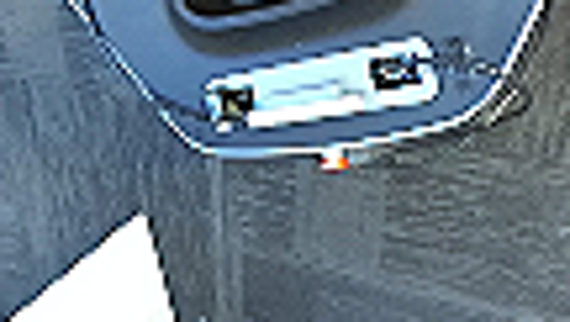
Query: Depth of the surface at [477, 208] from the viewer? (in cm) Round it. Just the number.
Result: 70
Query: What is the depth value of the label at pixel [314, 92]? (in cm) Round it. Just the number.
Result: 41
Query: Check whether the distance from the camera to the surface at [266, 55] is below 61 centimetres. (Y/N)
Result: Y
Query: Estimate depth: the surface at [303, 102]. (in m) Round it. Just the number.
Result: 0.40
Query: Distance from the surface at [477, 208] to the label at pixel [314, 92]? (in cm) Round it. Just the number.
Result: 41
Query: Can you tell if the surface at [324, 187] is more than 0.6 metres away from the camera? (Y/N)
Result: Y
